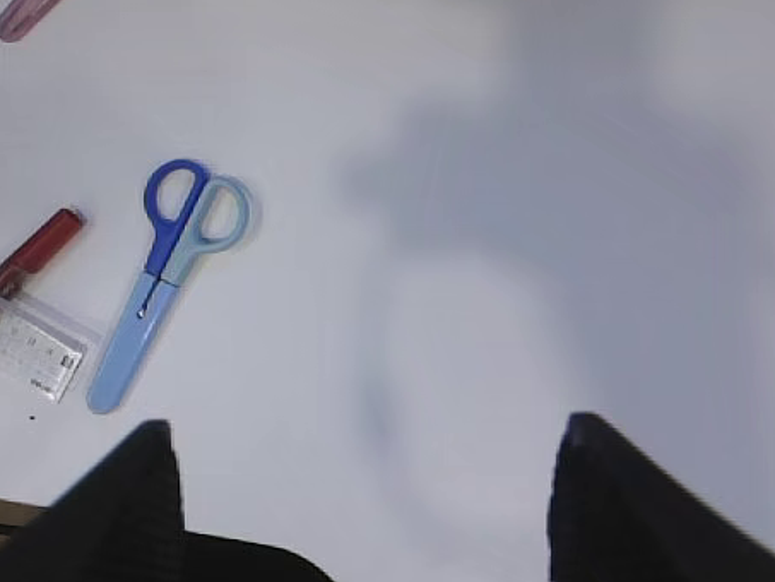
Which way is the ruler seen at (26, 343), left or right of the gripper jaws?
left
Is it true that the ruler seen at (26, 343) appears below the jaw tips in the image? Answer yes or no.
no
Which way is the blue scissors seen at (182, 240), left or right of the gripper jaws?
left
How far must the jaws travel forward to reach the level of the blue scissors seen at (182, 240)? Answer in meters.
0.255 meters
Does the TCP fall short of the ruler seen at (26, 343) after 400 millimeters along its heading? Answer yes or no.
no
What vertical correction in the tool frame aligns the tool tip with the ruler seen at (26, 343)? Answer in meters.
down 0.123 meters
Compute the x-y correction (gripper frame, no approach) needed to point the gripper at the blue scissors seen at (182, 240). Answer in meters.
left 0.077 meters, then down 0.075 meters
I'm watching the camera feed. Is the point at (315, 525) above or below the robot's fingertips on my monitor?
below
